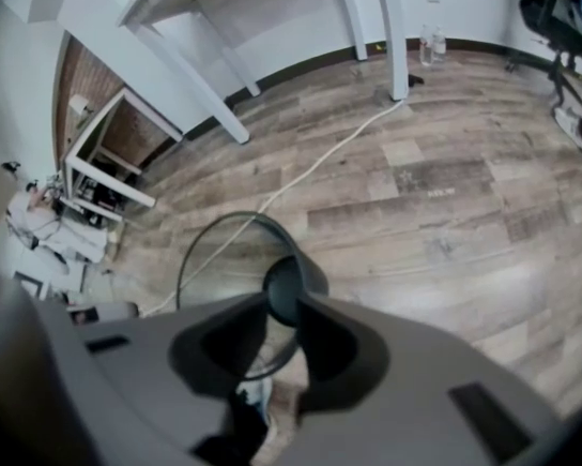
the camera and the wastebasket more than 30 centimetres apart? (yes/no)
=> yes
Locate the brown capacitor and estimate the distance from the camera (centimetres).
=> I can't answer that: there isn't a brown capacitor in the photo.
